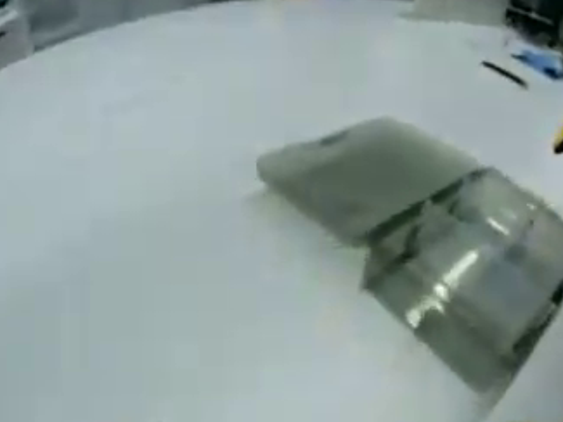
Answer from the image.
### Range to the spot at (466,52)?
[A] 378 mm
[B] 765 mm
B

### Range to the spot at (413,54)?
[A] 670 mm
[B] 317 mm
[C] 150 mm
A

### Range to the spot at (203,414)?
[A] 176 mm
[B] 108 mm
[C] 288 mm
A

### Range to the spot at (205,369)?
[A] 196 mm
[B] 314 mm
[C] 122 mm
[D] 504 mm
A

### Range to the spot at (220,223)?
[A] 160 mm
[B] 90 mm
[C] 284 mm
C

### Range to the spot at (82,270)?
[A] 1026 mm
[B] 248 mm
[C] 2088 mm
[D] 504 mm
B

